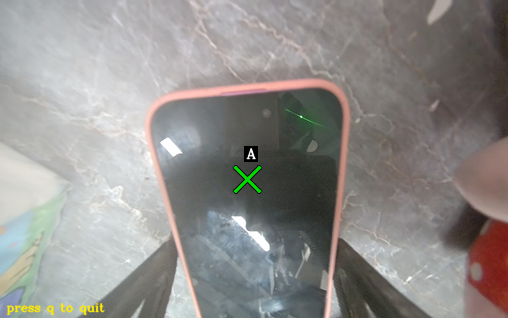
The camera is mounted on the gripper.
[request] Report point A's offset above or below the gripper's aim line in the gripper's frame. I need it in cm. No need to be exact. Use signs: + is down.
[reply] -5
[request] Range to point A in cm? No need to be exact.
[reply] 7
